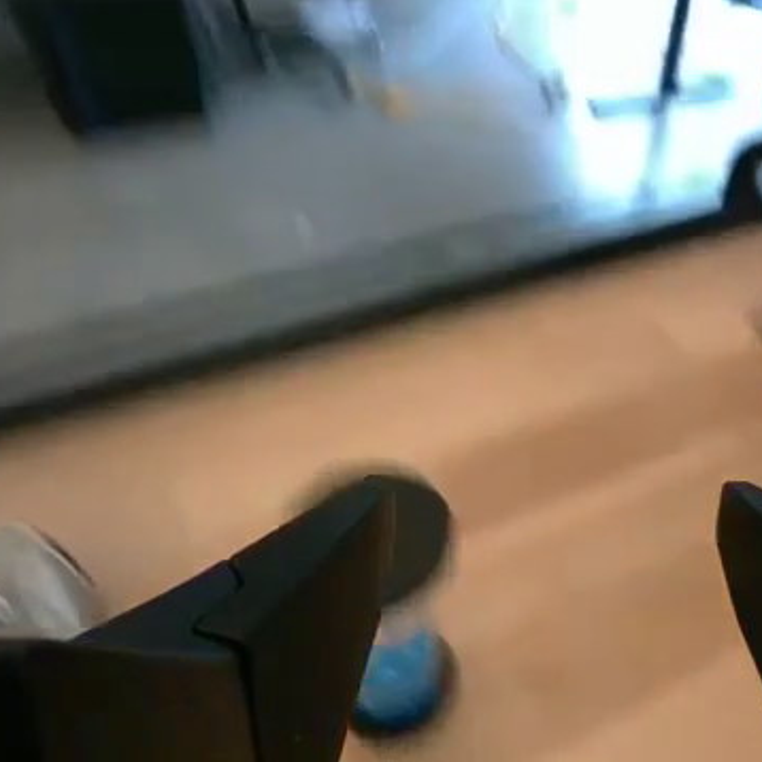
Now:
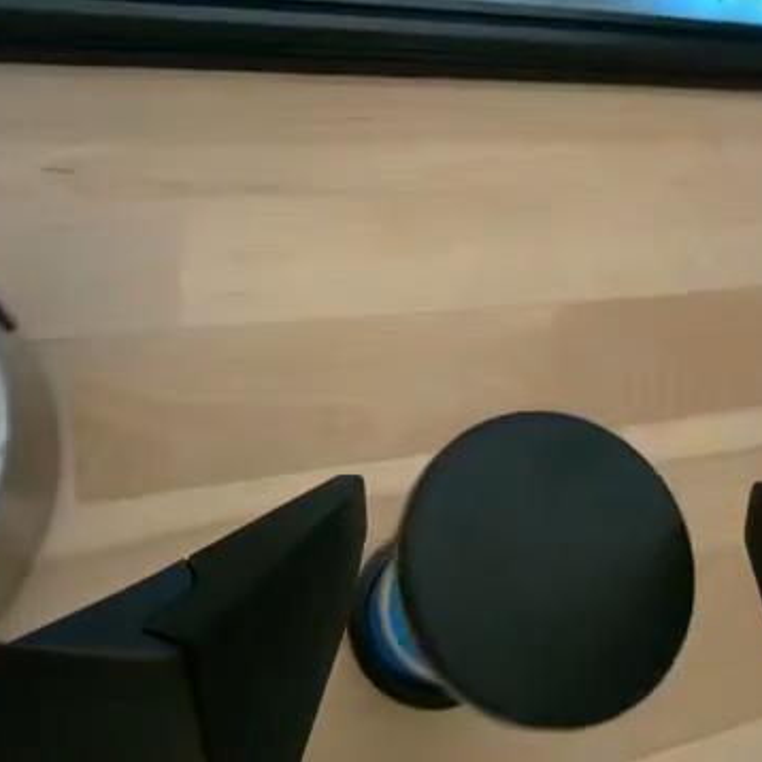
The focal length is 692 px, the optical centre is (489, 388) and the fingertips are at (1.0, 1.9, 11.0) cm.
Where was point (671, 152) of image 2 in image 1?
[505, 337]
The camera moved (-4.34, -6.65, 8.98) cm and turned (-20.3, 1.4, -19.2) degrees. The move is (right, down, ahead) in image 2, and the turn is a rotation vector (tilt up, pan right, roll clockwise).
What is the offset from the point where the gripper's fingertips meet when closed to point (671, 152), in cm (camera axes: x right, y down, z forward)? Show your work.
In image 1: (505, 337)
Lens distortion: small
Corrected for the turn = (505, 337) rotated by (20.3, -1.4, 19.2) degrees = (550, 84)
Shift in x = 550 − 671 = -121 px
Pixels from centre = 550 − 489 = 61 px
Depth = (focal length × move right − pixels from centre × move ahead) ÷ shift = (692 × (-4.34) − 61 × 8.98) ÷ (-121) = (-3003.28 − 547.78) ÷ (-121) = -3551.06 ÷ (-121) = 29.3 cm
Right of the camera = (x − centre x) × depth ÷ focal length = (671 − 489) × 29.3 ÷ 692 = 7.7 cm
Down from the camera = (y − centre y) × depth ÷ focal length = (152 − 388) × 29.3 ÷ 692 = -10.0 cm
From the fingertips = (right, down, depth) − fingertips = (7.7, -10.0, 29.3) − (1.0, 1.9, 11.0) = (6.7, -11.9, 18.3) cm
Would closing now pinch that exact spot? no
